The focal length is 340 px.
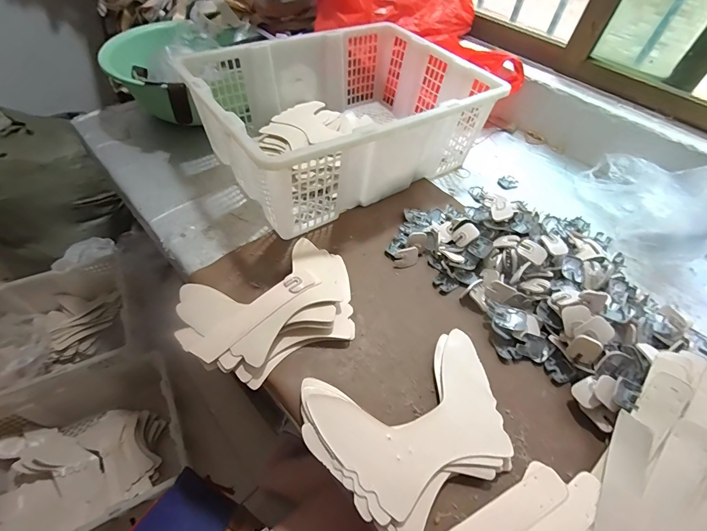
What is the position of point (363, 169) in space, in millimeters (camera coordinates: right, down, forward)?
(16, -149, 529)

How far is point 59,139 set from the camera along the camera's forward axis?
1.10 m

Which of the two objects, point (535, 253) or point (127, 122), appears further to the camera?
point (127, 122)

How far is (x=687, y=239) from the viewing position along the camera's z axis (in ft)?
1.72

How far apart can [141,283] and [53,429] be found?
446mm

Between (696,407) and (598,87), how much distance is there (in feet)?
2.22

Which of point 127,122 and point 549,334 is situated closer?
point 549,334

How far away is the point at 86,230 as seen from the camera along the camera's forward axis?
1199 mm

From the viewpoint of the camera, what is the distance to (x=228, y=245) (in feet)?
1.74

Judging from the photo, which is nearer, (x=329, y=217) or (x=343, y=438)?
(x=343, y=438)

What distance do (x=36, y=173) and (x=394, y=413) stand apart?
51.74 inches

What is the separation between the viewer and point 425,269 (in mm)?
538

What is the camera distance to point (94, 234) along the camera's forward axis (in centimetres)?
122.7

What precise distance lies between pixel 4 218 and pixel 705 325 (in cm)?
173.6

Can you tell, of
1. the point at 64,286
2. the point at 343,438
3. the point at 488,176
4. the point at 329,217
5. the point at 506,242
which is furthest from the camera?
the point at 64,286

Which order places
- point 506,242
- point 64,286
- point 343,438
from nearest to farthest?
point 343,438 < point 506,242 < point 64,286

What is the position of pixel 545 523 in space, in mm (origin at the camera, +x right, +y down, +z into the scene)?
(190, 254, 337)

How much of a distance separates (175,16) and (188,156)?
392 millimetres

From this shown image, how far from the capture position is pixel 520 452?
1.259ft

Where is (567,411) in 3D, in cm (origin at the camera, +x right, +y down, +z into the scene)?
(26.3, 17.9, 41.9)

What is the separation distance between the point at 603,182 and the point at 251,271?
0.69 m

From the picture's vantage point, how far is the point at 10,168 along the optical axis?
103.6cm

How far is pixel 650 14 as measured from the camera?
2.248 ft
